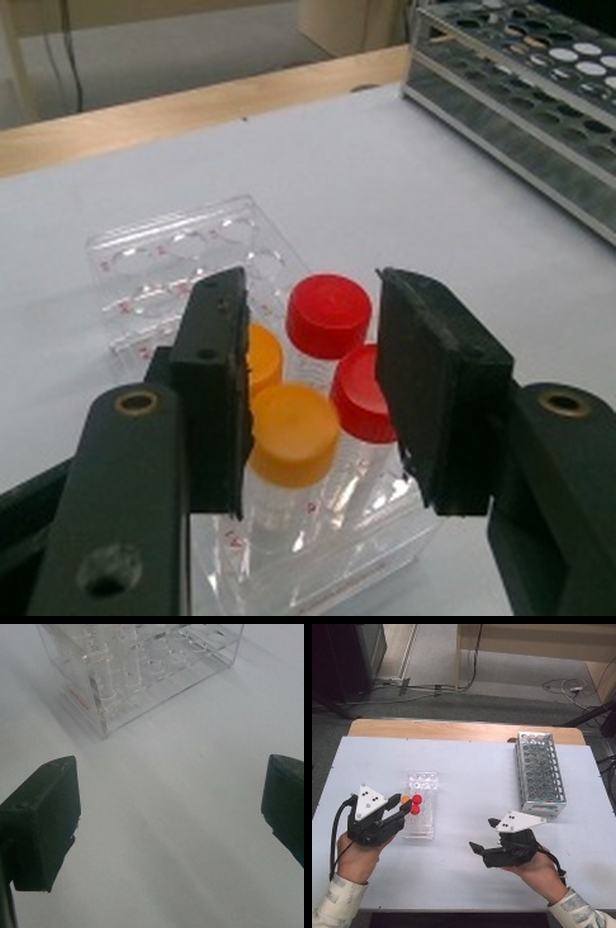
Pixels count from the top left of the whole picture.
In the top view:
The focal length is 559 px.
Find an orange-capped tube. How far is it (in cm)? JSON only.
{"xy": [294, 432], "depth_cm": 12.3}
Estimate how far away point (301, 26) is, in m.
2.319
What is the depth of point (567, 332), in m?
0.303
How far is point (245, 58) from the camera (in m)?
2.099
